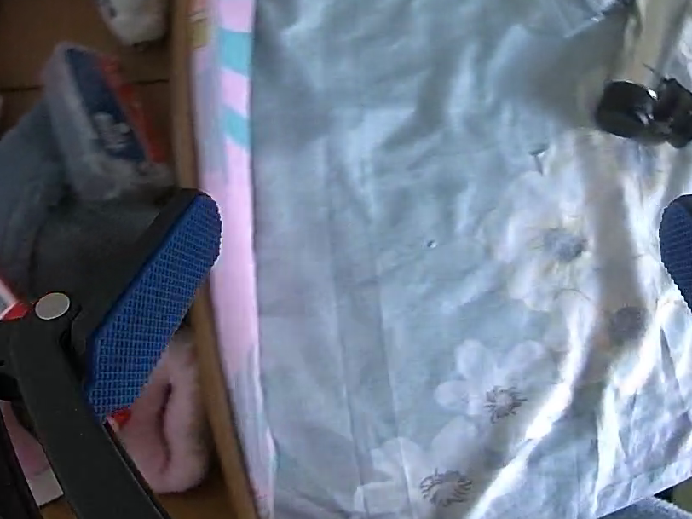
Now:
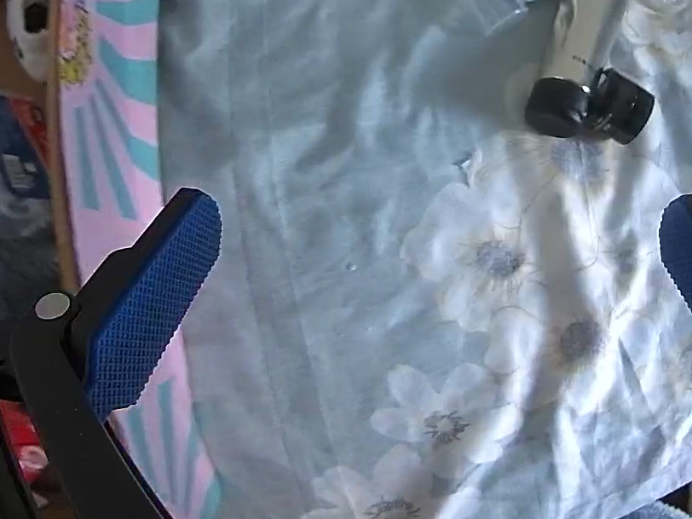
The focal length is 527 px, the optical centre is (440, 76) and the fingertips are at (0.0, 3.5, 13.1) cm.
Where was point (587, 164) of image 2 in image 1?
[644, 164]
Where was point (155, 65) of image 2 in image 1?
[251, 37]
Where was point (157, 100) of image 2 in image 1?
[250, 72]
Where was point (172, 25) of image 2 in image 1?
[269, 0]
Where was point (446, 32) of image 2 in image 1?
[529, 32]
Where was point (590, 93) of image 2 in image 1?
[655, 98]
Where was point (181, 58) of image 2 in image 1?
[277, 33]
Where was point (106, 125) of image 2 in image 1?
[209, 91]
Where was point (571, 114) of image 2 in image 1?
[640, 116]
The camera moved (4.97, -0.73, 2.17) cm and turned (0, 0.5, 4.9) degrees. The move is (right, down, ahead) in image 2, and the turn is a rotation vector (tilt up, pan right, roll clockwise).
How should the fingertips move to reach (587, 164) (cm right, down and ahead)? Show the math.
In image 1: (644, 164)
Lens distortion: too large to triangulate
Estimated depth ~ 32.5 cm
Right of the camera ~ 9.4 cm
Down from the camera ~ 5.7 cm
From the fingertips = (right, down, depth) - fingertips = (9.4, 5.7, 32.5) - (0.0, 3.5, 13.1) = (9.4, 2.2, 19.4) cm
Is that point where the fingertips would close? no
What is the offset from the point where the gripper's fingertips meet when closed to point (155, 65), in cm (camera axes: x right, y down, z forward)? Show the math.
In image 1: (251, 37)
Lens distortion: too large to triangulate
Estimated depth ~ 28.4 cm
Right of the camera ~ -17.2 cm
Down from the camera ~ -0.7 cm
From the fingertips = (right, down, depth) - fingertips = (-17.2, -0.7, 28.4) - (0.0, 3.5, 13.1) = (-17.2, -4.2, 15.3) cm
Is that point where the fingertips would close? no
